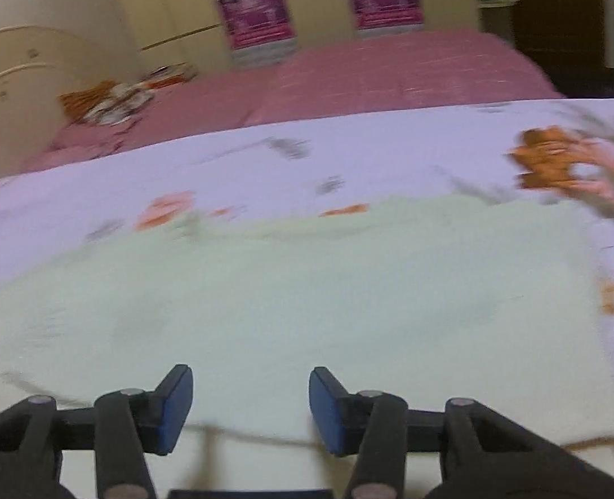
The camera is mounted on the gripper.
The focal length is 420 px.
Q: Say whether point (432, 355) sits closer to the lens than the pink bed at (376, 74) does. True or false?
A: true
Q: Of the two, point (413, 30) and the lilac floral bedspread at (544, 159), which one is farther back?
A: point (413, 30)
